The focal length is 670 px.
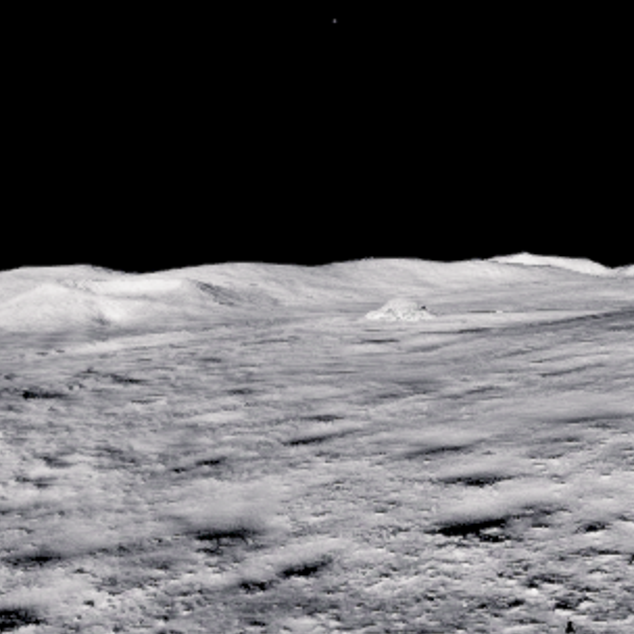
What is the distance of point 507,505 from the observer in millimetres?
5442

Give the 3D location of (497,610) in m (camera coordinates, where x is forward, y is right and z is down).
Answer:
(3.95, 1.09, 1.80)

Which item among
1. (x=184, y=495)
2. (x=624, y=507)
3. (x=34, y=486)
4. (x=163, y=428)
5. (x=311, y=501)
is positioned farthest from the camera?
(x=163, y=428)

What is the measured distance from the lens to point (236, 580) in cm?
495

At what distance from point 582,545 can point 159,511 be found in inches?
172

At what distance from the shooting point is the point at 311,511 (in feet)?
20.2

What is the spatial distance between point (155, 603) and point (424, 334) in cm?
1419

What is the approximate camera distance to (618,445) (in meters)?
6.35

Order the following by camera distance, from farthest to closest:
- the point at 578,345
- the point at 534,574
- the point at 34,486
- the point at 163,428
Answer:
1. the point at 578,345
2. the point at 163,428
3. the point at 34,486
4. the point at 534,574

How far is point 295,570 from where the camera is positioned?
4.95m

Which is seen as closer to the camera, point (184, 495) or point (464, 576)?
point (464, 576)

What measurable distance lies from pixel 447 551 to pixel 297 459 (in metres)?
3.47

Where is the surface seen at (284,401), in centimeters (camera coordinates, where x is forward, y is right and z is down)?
(1146, -59, 153)

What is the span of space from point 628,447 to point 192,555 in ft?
13.4

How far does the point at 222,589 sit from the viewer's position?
15.9ft

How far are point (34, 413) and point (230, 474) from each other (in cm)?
662

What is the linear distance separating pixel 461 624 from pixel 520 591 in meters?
0.53

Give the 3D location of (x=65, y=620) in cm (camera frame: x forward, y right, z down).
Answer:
(467, -191, 231)

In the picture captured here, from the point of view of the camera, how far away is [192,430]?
10552mm

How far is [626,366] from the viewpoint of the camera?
987 centimetres

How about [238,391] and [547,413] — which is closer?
[547,413]

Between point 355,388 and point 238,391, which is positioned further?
point 238,391

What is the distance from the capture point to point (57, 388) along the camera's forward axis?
16219 mm
